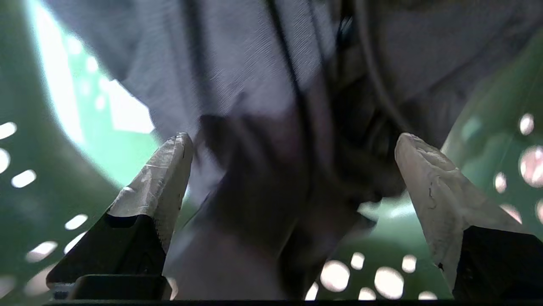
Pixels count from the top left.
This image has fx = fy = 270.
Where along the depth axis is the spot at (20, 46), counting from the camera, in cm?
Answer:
About 18.6 centimetres
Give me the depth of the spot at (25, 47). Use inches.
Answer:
About 7.3 inches
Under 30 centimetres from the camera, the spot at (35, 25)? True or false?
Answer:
True
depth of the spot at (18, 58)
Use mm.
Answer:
About 189 millimetres
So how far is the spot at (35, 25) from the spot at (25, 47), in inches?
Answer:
About 0.7 inches
